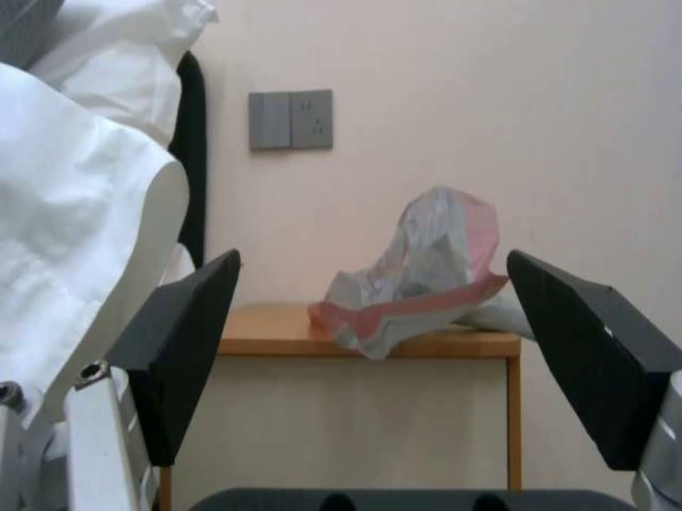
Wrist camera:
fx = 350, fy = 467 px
Q: How far does the camera sit from the surface at (247, 160) in centimeters? Round it.
A: 70cm
Q: Depth check: is the surface at (82, 59) in front of the surface at (89, 168) from the camera's point of view? Answer yes or no.
A: no
Q: Give me the depth of the surface at (486, 336). Report lengths in centimeters. Round it.
A: 36cm
Q: How far apart are the surface at (89, 168) and the surface at (253, 428) in real space, point to point in centimeters? Round it.
A: 25cm
Q: Hey, which is nearer the camera, the surface at (325, 64) or the surface at (94, 277)?
A: the surface at (94, 277)
Q: What is the distance between the camera and the surface at (253, 428) in centimeters? Round it.
A: 36cm
